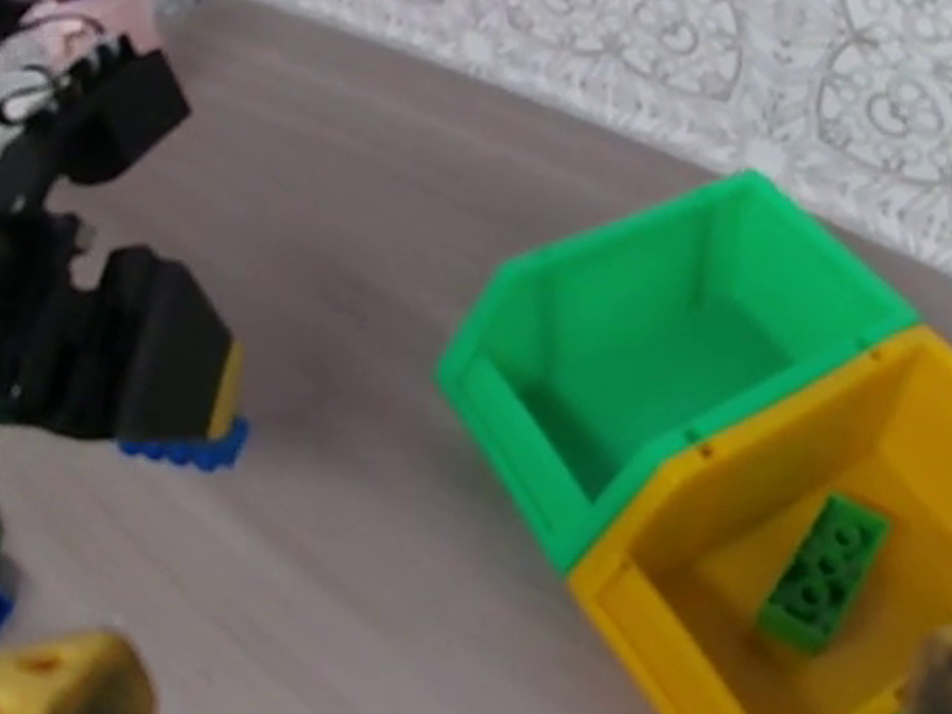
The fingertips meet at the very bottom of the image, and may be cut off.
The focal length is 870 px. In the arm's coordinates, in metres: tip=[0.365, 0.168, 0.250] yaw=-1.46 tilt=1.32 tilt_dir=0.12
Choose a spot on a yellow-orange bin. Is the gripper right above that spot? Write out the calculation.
Yellow-orange bin: pixel (905, 432)
Going straight down, the gripper lands: below the picture
Error right in the picture ≈ 0.160 m
Error up in the picture ≈ 0.187 m
Picture right, in the arm's axes = (cos(yaw), sin(yaw)) = (cos(-1.46), sin(-1.46)) = (0.111, -0.994)
Picture up, in the arm's axes = (-sin(yaw), cos(yaw)) = (0.994, 0.111)
Move = error right * picture right + error up * picture up = 0.160 * (0.111, -0.994) + 0.187 * (0.994, 0.111) = (0.204, -0.138) m
Target = tip + move = (0.365, 0.168) + (0.204, -0.138) = (0.569, 0.030) m
Length of the move = sqrt(0.204^2 + (-0.138)^2) = 0.246 m
Lined up (within 0.02 m)? 0.246 >= 0.02, so no
